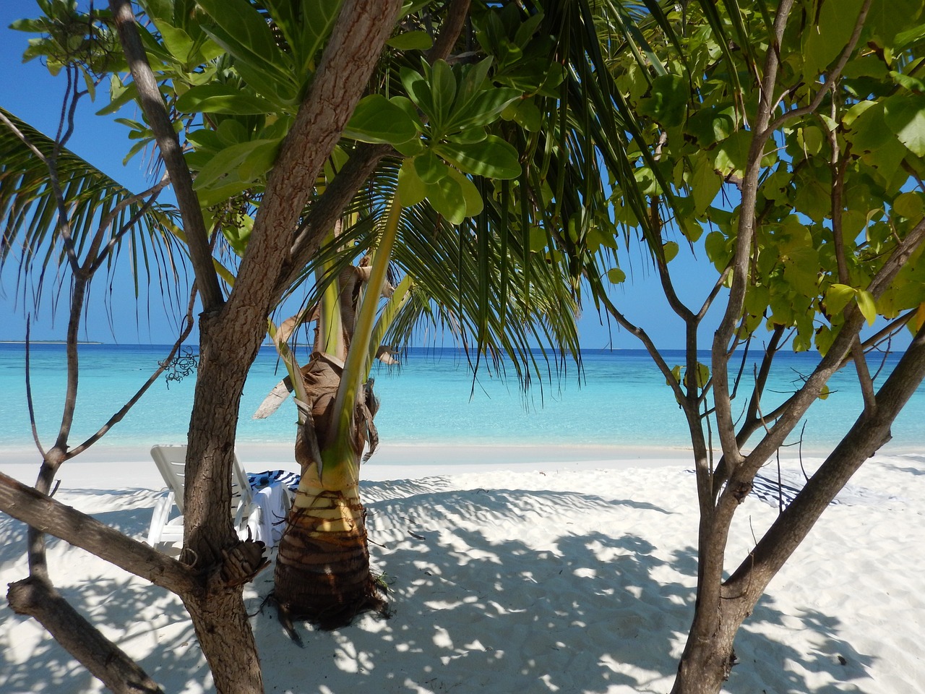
The picture puts the surface at [274, 84] at a depth of 1.64 m.
Given the surface at [239, 568] and the tree branch located at [144, 385], the farther one from the lens is the tree branch located at [144, 385].
The estimated distance from the tree branch located at [144, 385] to the palm tree trunk located at [327, 555] is 1.69 m.
In the real scene, the surface at [671, 99] and the surface at [274, 84] are separated by 1.09 m, point to point.
The depth of the palm tree trunk located at [327, 555] is 3.74 m.
In the real scene, the surface at [239, 568] and the surface at [811, 190] are separated by 1.98 m, point to point.
The surface at [811, 190] sits 2.17 m from the camera.
